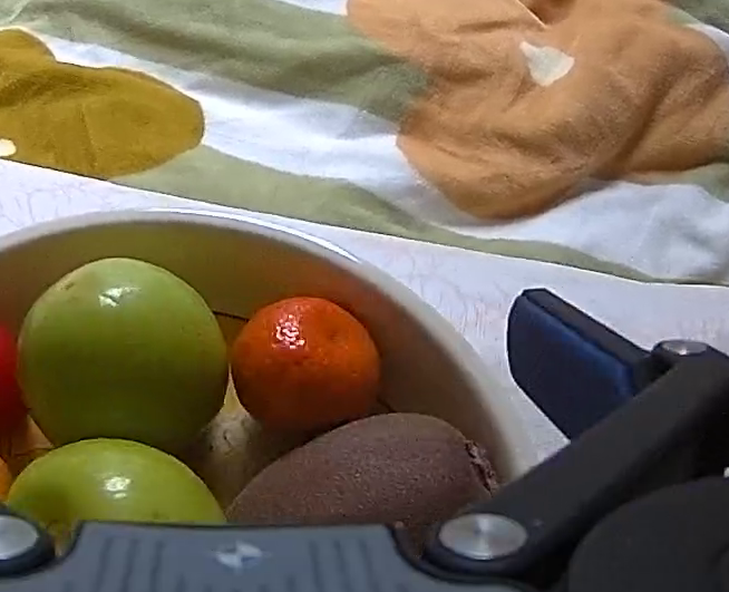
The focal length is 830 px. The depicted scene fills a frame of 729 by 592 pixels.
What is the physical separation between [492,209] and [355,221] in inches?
3.40

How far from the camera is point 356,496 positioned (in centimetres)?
18.7

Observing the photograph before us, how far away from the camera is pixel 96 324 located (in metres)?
0.19

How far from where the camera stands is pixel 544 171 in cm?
51.1

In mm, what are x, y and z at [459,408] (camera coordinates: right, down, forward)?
(25, 29, 212)

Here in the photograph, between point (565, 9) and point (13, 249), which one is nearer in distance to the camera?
point (13, 249)

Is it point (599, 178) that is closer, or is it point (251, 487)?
point (251, 487)

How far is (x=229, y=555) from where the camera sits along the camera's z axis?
61 millimetres

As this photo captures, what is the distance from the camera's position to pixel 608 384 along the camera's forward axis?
4.29 inches

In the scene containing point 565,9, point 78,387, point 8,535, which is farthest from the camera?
point 565,9

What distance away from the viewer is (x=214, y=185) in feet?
1.57

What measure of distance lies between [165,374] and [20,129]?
38.0cm

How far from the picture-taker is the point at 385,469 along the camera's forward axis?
0.19 m

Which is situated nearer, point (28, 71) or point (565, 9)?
point (28, 71)

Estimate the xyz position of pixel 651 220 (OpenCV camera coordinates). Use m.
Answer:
(0.183, -0.041, 0.508)

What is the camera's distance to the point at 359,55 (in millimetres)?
528

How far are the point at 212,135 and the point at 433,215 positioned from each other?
0.15m

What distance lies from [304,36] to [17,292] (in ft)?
1.19

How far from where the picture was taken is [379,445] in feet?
0.64

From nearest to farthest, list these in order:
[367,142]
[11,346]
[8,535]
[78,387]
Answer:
1. [8,535]
2. [78,387]
3. [11,346]
4. [367,142]

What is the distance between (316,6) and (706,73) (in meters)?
0.28

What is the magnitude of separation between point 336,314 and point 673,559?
0.526ft

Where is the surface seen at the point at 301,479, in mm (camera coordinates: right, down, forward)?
(-13, 43, 191)
